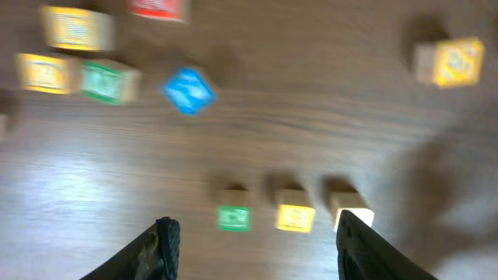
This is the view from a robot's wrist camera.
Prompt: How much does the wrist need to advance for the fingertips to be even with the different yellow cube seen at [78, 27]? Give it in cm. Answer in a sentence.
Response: The forward distance from the fingertips along the tool axis to the different yellow cube seen at [78, 27] is 15.0 centimeters.

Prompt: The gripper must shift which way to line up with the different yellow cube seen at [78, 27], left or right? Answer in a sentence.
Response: The different yellow cube seen at [78, 27] lies to the gripper's left.

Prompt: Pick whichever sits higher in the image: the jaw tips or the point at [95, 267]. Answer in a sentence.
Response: In the image, the jaw tips appear higher than the point at [95, 267].

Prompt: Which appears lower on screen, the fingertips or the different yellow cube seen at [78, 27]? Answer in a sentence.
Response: The fingertips are lower in the shot.

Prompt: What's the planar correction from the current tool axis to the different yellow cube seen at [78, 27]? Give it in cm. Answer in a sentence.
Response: The sideways and vertical offset from the gripper's axis to the different yellow cube seen at [78, 27] is 13.7 centimeters to the left and 6.5 centimeters up.

